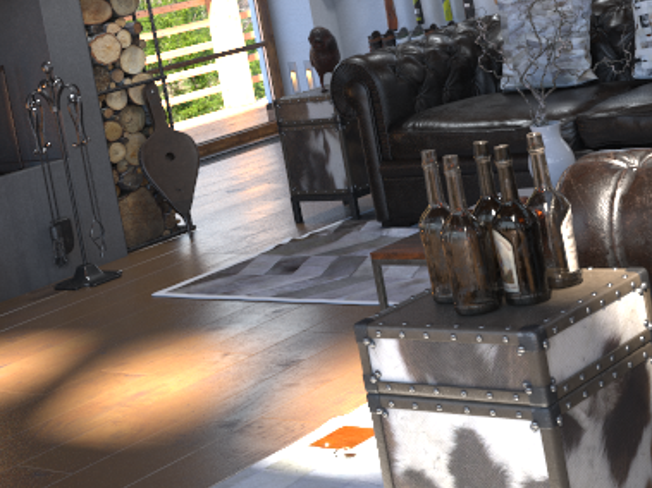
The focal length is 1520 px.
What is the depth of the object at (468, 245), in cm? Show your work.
Edges: (453, 155), (478, 314)
Physical size ≈ 29.1 cm
Size in the image = √((478 − 453)² + (314 − 155)²) = 161 px
Depth = focal length × physical size / size in the image = 1520 × 29.1 / 161 = 274.7 cm
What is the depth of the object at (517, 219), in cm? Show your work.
Edges: (503, 145), (528, 304)
Physical size ≈ 29.2 cm
Size in the image = √((528 − 503)² + (304 − 145)²) = 161 px
Depth = focal length × physical size / size in the image = 1520 × 29.2 / 161 = 275.7 cm
